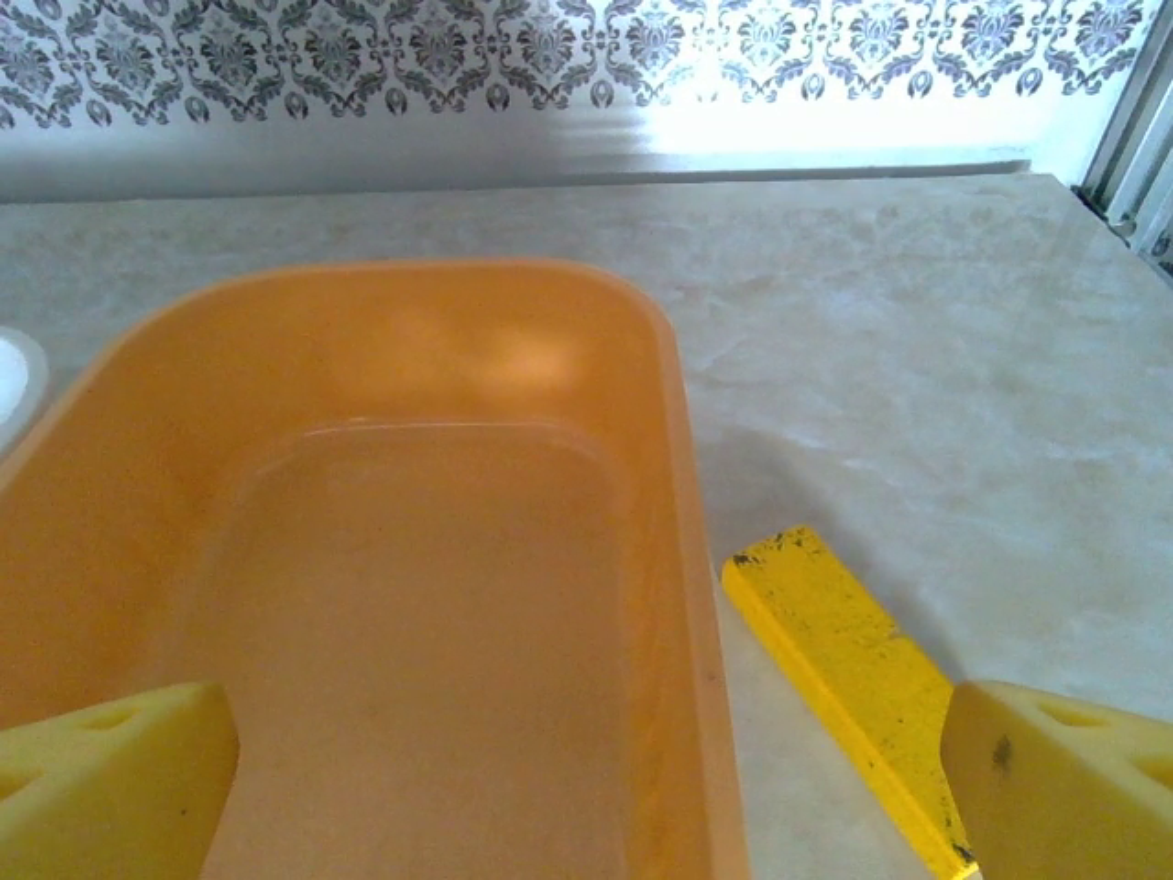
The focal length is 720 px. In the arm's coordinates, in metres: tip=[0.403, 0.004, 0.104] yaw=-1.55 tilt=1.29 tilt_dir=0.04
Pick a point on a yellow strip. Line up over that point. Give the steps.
Yellow strip: at (845, 642)
Where the gripper would land: below the picture
Gap right in the picture ≈ 0.062 m
Gap up in the picture ≈ 0.058 m
Picture right, in the arm's axes = (cos(yaw), sin(yaw)) = (cos(-1.55), sin(-1.55)) = (0.021, -1.000)
Picture up, in the arm's axes = (-sin(yaw), cos(yaw)) = (1.000, 0.021)
Move = gap right * picture right + gap up * picture up = 0.062 * (0.021, -1.000) + 0.058 * (1.000, 0.021) = (0.059, -0.061) m
Target = tip + move = (0.403, 0.004) + (0.059, -0.061) = (0.462, -0.057) m
Distance to move = sqrt(0.059^2 + (-0.061)^2) = 0.085 m
Already lined up (within 0.02 m)? 0.085 >= 0.02, so no
